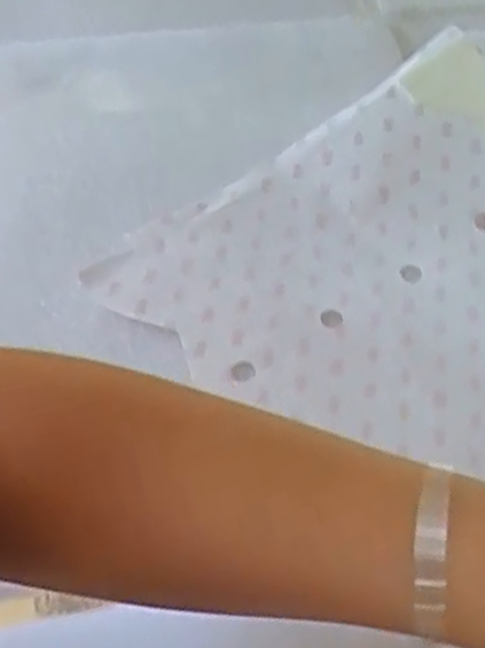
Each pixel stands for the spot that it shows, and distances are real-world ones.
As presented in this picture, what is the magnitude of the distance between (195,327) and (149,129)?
0.576 ft

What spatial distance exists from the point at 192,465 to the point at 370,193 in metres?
0.28

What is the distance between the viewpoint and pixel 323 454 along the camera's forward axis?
252 mm

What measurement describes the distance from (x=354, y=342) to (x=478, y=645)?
223 millimetres

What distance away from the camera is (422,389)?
1.390 feet

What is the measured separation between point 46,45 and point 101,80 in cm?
5.6

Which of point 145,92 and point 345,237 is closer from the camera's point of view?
point 345,237

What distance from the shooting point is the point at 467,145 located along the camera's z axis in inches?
19.91

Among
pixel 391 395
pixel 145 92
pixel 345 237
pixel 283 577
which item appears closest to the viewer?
pixel 283 577

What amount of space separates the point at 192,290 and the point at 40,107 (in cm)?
17.4

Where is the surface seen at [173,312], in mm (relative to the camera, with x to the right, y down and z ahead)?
(-34, -5, 451)

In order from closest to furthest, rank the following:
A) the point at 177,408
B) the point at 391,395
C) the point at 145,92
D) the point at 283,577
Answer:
the point at 283,577
the point at 177,408
the point at 391,395
the point at 145,92

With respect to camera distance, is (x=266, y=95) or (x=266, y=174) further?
(x=266, y=95)

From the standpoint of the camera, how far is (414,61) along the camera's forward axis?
21.18 inches

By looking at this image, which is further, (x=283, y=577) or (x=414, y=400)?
(x=414, y=400)

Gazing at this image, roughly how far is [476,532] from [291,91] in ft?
1.39

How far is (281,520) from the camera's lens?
0.772 feet

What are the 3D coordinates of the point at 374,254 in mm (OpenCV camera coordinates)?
(72, -37, 478)

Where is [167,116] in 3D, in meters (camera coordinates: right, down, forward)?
(-0.045, -0.129, 0.575)

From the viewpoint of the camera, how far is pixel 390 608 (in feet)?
0.76

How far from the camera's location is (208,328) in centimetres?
44.3

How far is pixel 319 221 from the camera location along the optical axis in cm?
49.3

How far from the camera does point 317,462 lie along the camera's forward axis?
250mm
